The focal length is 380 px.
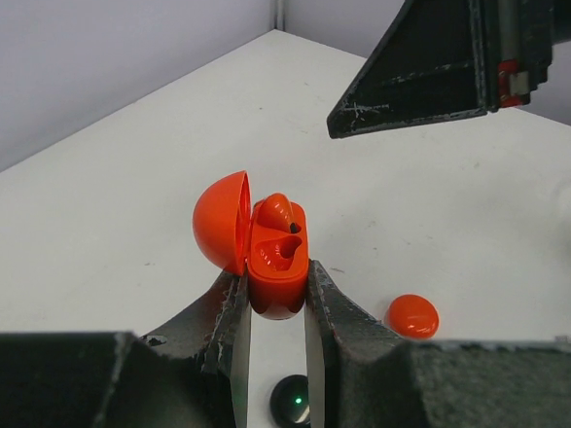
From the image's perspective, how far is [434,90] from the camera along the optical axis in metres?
0.186

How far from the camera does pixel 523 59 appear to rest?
0.530ft

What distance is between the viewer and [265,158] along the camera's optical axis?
565mm

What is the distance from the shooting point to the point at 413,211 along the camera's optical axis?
49.7 cm

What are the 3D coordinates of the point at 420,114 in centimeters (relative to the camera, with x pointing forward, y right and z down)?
(19.2, 6.7, -5.0)

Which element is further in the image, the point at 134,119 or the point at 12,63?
the point at 134,119

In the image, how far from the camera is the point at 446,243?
463mm

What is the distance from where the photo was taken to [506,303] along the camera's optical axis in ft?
1.337

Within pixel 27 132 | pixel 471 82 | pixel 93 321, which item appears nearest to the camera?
pixel 471 82

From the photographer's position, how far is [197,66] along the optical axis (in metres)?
0.778

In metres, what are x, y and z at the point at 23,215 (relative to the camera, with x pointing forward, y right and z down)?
(0.477, -0.334, 0.002)

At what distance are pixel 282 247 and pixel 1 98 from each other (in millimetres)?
572

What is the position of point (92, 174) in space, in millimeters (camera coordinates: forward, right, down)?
(533, -272, -56)

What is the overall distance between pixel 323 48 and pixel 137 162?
0.485m

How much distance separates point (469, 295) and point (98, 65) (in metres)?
0.629

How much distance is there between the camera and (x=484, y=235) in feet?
1.551

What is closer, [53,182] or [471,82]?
[471,82]

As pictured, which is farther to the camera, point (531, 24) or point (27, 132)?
point (27, 132)

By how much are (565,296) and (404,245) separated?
0.178m

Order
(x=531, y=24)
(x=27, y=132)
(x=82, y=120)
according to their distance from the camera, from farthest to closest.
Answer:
(x=82, y=120) → (x=27, y=132) → (x=531, y=24)

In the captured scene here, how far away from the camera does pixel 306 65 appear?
76.4 centimetres

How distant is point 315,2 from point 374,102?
2.456 ft

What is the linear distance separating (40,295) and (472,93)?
439 millimetres
